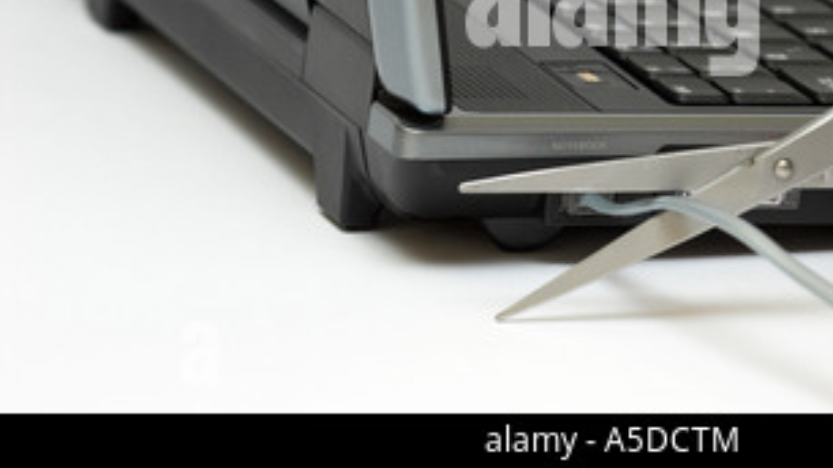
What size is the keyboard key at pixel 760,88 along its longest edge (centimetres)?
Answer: 2 centimetres
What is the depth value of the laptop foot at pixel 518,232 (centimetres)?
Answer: 74 centimetres
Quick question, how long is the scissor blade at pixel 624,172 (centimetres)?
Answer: 6 centimetres
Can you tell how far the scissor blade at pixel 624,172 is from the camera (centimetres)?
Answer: 70 centimetres
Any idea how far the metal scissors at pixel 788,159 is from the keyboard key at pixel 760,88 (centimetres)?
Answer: 5 centimetres
